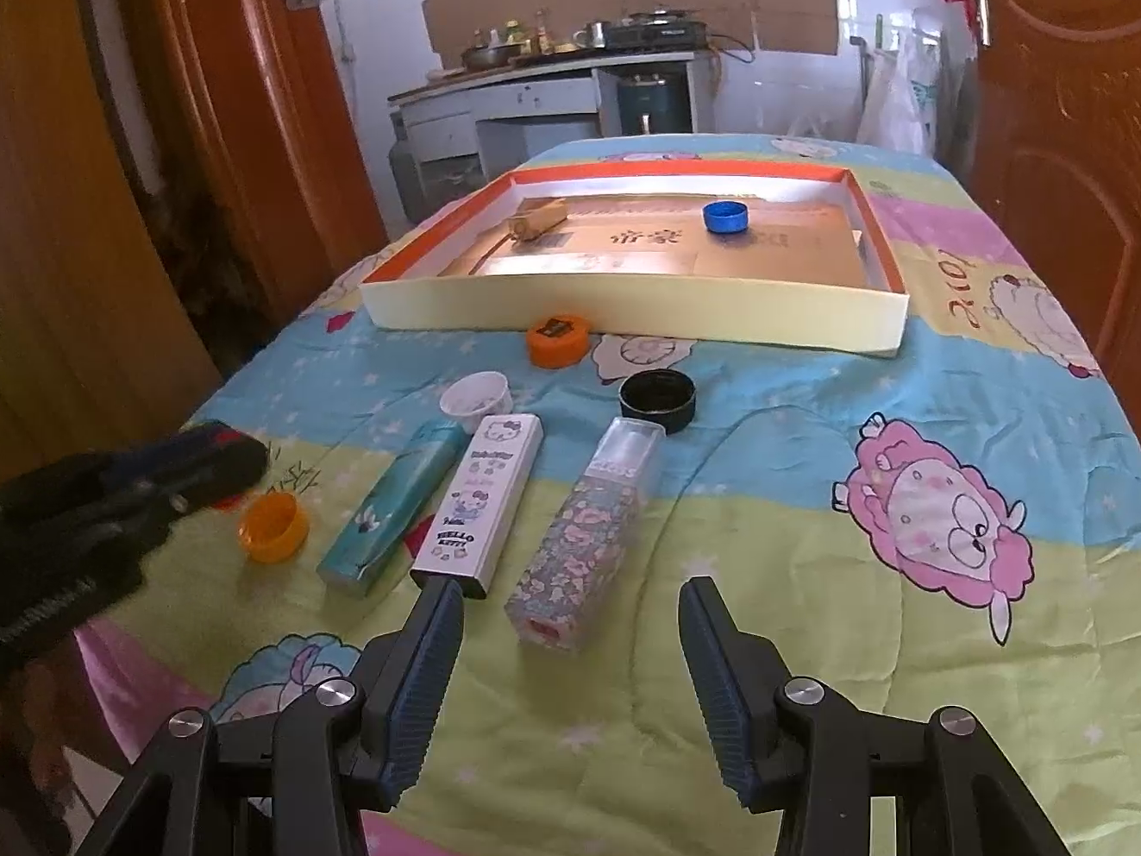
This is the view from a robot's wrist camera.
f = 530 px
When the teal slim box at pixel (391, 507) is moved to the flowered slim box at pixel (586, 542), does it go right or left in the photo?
right

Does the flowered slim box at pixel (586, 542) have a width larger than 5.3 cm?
no

